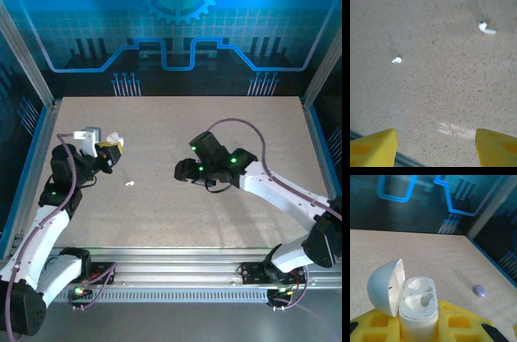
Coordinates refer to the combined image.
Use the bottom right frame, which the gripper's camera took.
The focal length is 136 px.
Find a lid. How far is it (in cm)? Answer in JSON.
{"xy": [384, 288], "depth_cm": 6.2}
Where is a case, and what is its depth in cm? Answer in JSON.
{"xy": [419, 314], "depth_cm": 6.3}
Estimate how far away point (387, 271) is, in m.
0.071
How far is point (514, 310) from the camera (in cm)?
54.8
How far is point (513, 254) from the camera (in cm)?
73.9
